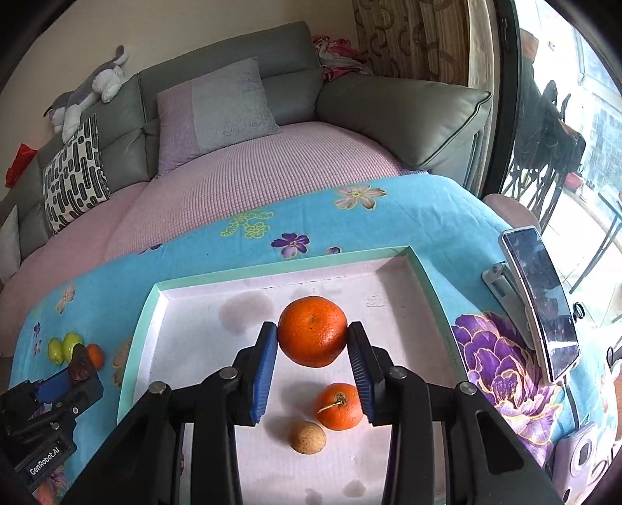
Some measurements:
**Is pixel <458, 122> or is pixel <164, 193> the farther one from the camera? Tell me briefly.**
Pixel <164, 193>, it's more distant.

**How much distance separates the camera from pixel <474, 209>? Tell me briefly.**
291 mm, roughly.

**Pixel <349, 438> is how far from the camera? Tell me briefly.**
I'd estimate 142 mm.

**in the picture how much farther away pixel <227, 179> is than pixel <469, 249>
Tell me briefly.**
Something like 199 mm.

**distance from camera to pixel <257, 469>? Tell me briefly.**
About 130 mm from the camera.

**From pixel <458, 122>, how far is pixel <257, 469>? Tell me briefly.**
I get 621 mm.

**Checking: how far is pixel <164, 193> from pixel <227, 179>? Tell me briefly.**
190 mm

